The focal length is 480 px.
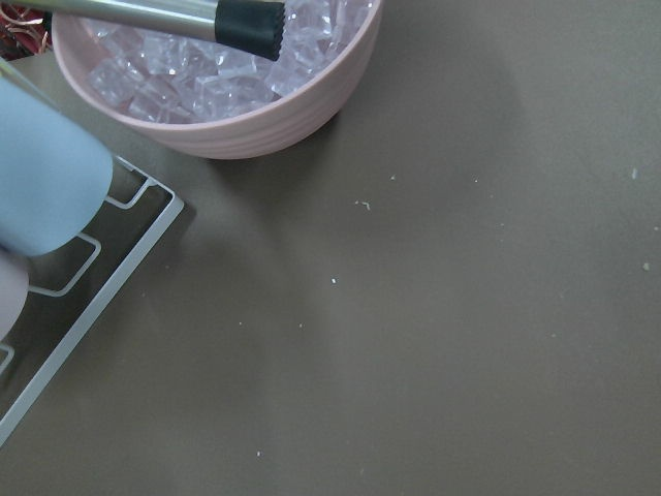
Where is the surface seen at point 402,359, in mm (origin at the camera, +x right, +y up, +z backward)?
(42, -64, -283)

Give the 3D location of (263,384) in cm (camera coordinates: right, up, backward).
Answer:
(-4.1, -8.1, -29.1)

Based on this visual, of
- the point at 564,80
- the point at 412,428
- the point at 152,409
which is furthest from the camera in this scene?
the point at 564,80

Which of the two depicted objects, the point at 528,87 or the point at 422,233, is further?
the point at 528,87

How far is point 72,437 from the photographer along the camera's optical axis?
0.30 m

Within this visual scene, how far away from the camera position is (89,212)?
0.804ft

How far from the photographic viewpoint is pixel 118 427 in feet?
0.97

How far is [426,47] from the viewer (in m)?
0.35

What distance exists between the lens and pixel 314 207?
0.33m

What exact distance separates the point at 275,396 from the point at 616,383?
19.1 centimetres

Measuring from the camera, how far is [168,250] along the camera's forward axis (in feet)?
1.09

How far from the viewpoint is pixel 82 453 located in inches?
11.62

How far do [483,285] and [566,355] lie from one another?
5.9cm

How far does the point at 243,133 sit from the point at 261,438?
17.4 cm

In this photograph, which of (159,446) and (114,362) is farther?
(114,362)

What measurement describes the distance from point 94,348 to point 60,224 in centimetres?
11.3

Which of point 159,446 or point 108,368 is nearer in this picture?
point 159,446

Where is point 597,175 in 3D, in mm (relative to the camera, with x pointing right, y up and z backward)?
(167, 48, -301)

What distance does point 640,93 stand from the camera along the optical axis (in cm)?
31.5

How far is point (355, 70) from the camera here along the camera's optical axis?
0.27 metres

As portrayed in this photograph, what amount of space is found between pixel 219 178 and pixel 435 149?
0.15 m

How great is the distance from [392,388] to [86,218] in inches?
7.49

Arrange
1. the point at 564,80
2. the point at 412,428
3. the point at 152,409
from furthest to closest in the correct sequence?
the point at 564,80 > the point at 152,409 > the point at 412,428
